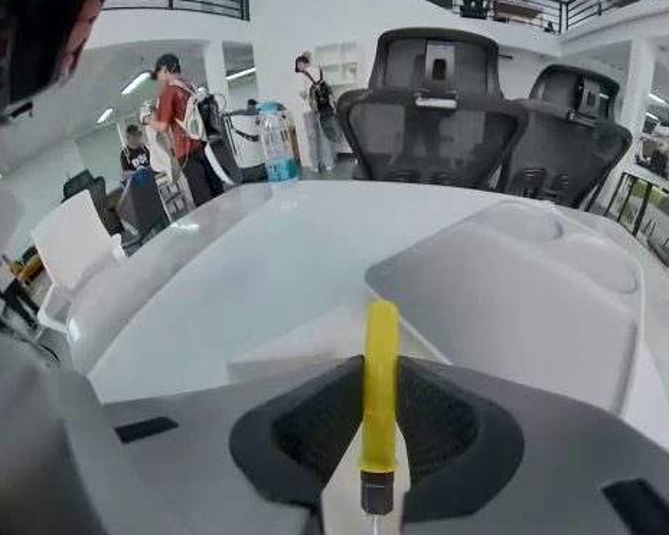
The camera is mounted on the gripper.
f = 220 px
Find the depth of the spot at pixel (424, 100). Reply in plain English. Along the camera's viewing axis, the spot at pixel (424, 100) is 37.8cm out.
Going by depth from the camera, is the spot at pixel (423, 91) the nearer one relative to the spot at pixel (315, 143)? Reply YES or NO. YES.
Which sits in front relative to the camera, the spot at pixel (382, 94) or the spot at pixel (401, 140)? Reply in plain English. Out of the spot at pixel (382, 94) and the spot at pixel (401, 140), closest to the camera is the spot at pixel (382, 94).
How far into the scene is the spot at pixel (423, 159), counting from the camera? Reply in plain English. Looking through the camera, the spot at pixel (423, 159) is about 58.4cm away.
So how far is the spot at pixel (315, 143) from the spot at pixel (424, 100)? Reply in plain English. As the crow flies, the spot at pixel (315, 143) to the spot at pixel (424, 100) is 279.4cm.
At what distance from the camera does the spot at pixel (268, 65) appear? Reply in plain English. Relative to the camera, the spot at pixel (268, 65) sits at a depth of 286.4cm.
Measure the straight-line distance from the spot at pixel (268, 65) to the spot at pixel (423, 91). Reply in plain English. The real-world distance between the spot at pixel (268, 65) and the spot at pixel (423, 91) is approximately 411.4cm.
